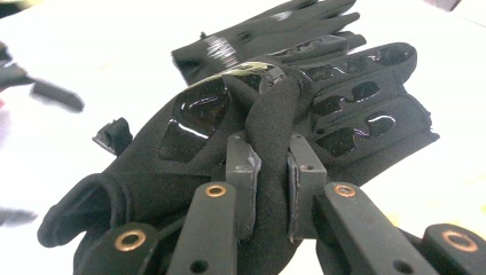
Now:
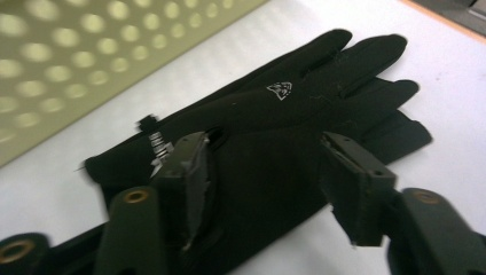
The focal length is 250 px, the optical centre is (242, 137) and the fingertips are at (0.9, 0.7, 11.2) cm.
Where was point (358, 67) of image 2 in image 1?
[329, 4]
